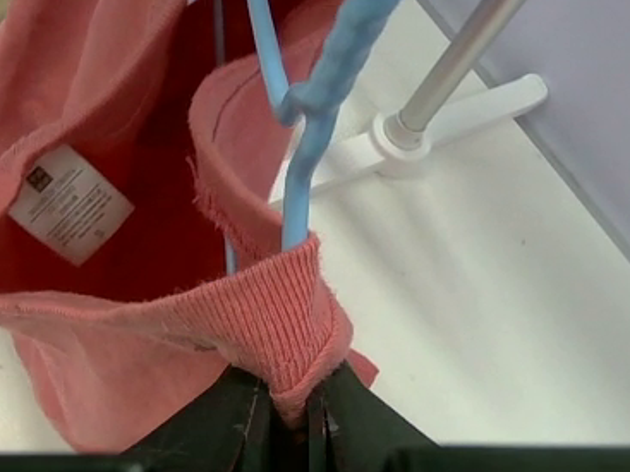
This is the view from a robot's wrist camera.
Range to point column 508, row 261?
59.5 centimeters
Could you work out the distance between point column 502, row 309 and the ribbed collar at column 278, row 314?
49.6 centimeters
Could you check which is nearer to the camera, point column 436, row 107 or the ribbed collar at column 278, row 314?
The ribbed collar at column 278, row 314
What's the length of the vector from point column 260, row 447 to point column 309, row 395?
1.8 centimeters
From where the camera stands, is point column 260, row 447 or point column 442, row 112 closer?
Point column 260, row 447
In this image, is point column 376, row 328 over 20 centimeters away from the camera?
Yes
Could you work out the distance between point column 508, row 261 and point column 442, row 112?
14.5 centimeters
What's the distance from my viewpoint to point column 502, row 309?
57.2 centimeters
